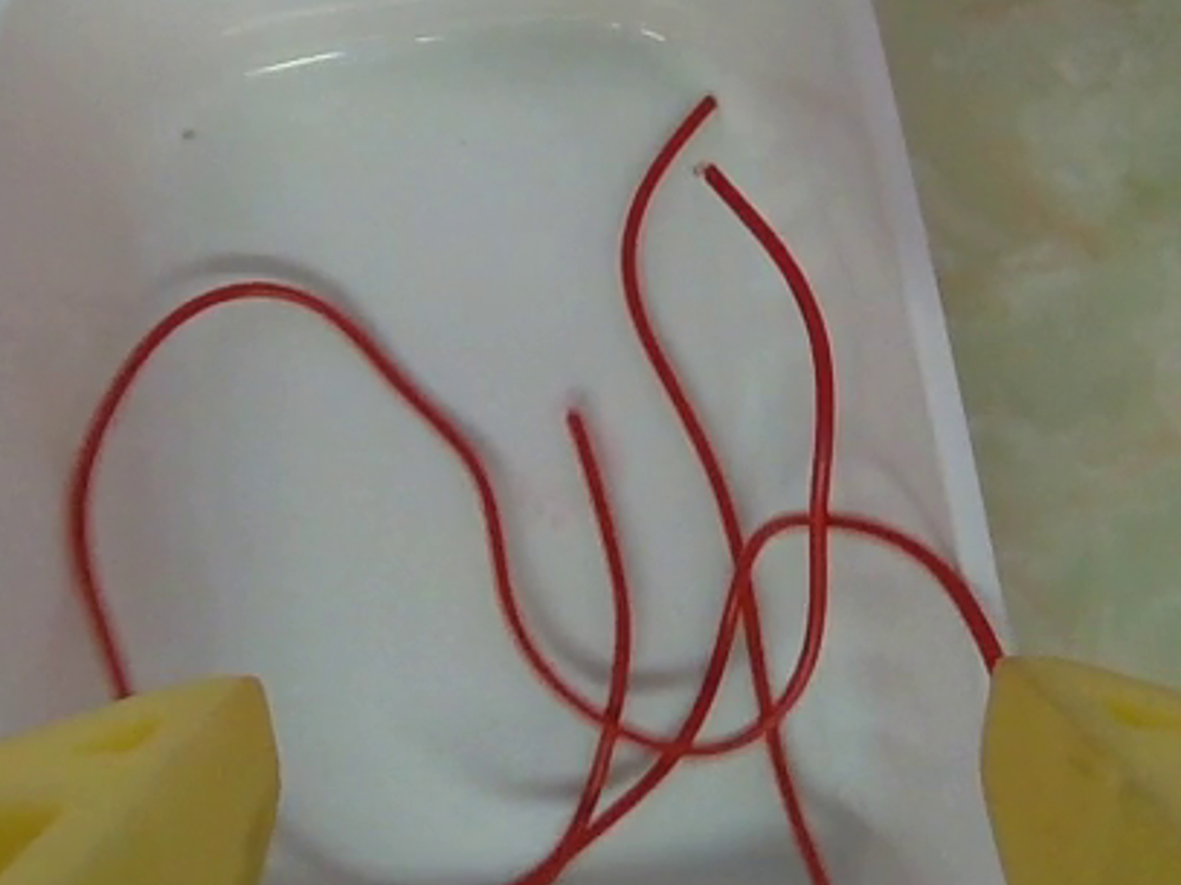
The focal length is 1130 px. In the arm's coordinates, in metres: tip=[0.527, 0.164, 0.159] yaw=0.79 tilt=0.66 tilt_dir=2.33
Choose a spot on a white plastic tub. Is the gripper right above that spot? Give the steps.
White plastic tub: pixel (384, 68)
Where the gripper would land: (608, 615)
Offset right in the image ~ -0.048 m
Offset up in the image ~ 0.120 m
Image right, in the arm's axes = (cos(yaw), sin(yaw)) = (cos(0.79), sin(0.79)) = (0.704, 0.710)
Image up, in the arm's axes = (-sin(yaw), cos(yaw)) = (-0.710, 0.704)
Move = offset right * image right + offset up * image up = -0.048 * (0.704, 0.710) + 0.120 * (-0.710, 0.704) = (-0.119, 0.050) m
Goal = tip + move = (0.527, 0.164) + (-0.119, 0.050) = (0.408, 0.214) m
Length of the move = sqrt((-0.119)**2 + 0.050**2) = 0.129 m
Lined up (within 0.02 m)? 0.129 >= 0.02, so no
